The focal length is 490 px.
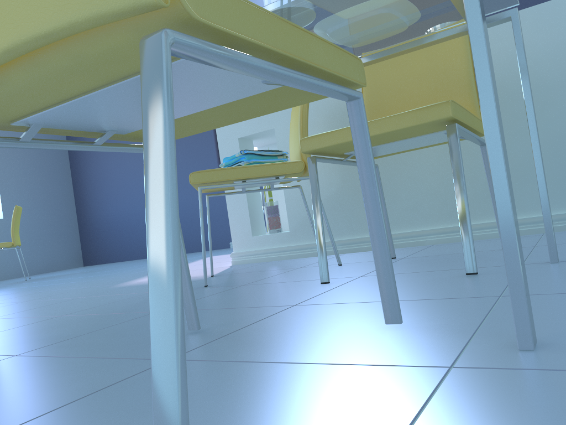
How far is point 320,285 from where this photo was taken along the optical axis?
48.9 inches

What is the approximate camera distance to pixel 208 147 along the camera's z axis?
534 cm

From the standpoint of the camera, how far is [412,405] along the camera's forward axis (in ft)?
1.34

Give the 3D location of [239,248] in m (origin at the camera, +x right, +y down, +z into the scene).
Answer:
(-0.22, 0.18, 2.46)

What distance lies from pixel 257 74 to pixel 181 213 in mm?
5257

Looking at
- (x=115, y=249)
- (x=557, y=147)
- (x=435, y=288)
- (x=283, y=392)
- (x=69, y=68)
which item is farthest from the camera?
(x=115, y=249)

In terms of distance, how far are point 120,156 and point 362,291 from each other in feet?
18.2

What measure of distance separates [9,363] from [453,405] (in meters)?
0.75

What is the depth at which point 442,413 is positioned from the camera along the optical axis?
386 mm

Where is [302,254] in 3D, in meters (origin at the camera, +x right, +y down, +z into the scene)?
(0.09, 0.19, 2.26)

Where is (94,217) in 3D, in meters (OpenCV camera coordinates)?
(-2.45, 0.07, 6.39)

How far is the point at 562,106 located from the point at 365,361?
1545mm

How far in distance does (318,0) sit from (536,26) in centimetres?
117

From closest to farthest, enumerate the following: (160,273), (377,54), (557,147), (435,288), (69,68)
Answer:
(160,273) → (69,68) → (435,288) → (377,54) → (557,147)

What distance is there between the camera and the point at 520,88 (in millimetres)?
1768

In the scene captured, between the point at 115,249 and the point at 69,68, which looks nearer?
the point at 69,68

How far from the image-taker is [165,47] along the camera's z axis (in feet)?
1.11

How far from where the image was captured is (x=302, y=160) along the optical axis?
5.69ft

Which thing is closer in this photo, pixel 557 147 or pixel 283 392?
pixel 283 392

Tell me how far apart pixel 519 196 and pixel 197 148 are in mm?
4115

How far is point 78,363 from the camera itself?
2.48 ft

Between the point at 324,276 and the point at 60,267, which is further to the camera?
the point at 60,267

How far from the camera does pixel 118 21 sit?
39cm
